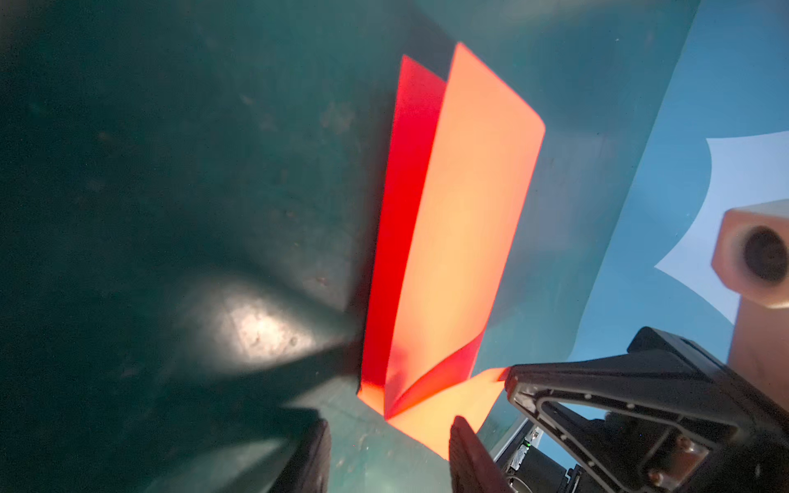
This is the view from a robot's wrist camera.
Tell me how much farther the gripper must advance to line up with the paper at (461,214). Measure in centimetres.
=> 3.7 cm.
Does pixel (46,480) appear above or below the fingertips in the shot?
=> Below.
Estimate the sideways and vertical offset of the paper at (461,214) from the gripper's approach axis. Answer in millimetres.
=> Right: 28 mm, then up: 53 mm.
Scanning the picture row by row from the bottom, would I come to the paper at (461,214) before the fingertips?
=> No.
